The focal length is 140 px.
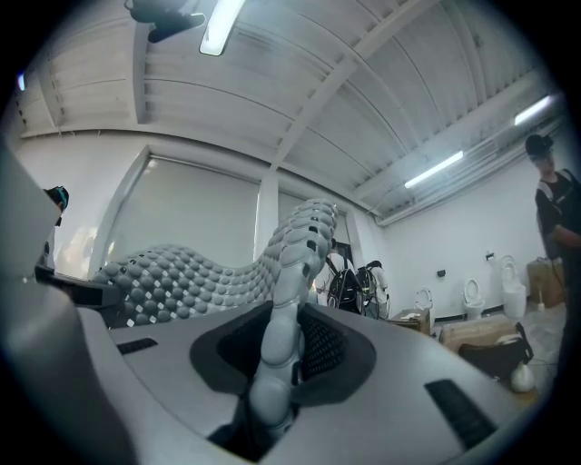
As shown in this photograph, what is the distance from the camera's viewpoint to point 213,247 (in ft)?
4.106

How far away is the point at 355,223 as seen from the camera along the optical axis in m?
2.496

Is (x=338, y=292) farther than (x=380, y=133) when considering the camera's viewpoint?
No

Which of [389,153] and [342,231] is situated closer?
[389,153]

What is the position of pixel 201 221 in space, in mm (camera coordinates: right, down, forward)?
(-936, -141, 1261)

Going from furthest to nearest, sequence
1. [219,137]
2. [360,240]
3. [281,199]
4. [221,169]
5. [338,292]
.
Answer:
[360,240]
[281,199]
[221,169]
[219,137]
[338,292]

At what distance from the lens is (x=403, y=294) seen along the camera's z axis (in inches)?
96.74

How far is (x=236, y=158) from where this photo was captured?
1.513 m

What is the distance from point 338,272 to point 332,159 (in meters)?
1.621

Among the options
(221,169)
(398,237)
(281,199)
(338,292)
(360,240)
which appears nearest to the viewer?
(338,292)

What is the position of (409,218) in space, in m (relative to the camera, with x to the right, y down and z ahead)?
(2.868, -0.400, 2.725)

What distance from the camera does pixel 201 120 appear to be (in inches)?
44.37

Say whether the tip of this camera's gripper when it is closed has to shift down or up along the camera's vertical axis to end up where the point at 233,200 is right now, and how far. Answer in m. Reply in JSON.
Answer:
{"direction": "up", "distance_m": 0.465}

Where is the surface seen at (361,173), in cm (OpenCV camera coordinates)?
(120.0, -107.0, 210.3)

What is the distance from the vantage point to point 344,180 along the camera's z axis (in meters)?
2.262

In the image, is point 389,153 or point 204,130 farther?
point 389,153

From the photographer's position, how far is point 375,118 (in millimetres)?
1218

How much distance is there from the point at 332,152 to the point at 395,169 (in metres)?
1.100

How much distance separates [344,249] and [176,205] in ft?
8.296

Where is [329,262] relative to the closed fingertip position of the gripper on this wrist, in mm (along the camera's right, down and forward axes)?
(375, 231, 1227)

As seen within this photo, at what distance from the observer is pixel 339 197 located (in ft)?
7.958

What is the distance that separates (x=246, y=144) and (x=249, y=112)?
1.297 feet

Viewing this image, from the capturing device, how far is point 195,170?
4.483 ft

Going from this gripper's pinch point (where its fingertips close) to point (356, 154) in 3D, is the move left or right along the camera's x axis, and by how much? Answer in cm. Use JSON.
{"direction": "right", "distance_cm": 96.2}

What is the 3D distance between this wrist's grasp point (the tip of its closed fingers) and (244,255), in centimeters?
139.4

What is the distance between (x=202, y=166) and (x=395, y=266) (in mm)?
4146

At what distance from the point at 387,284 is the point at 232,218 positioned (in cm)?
225.1
